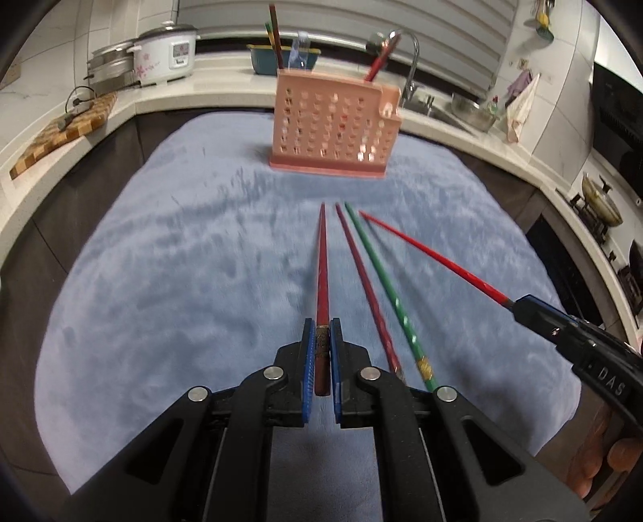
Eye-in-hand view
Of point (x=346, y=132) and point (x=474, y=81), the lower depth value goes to point (x=346, y=132).
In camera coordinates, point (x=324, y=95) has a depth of 26 centimetres.
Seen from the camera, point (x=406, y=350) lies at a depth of 19 centimetres.
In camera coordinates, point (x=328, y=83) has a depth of 25 centimetres.
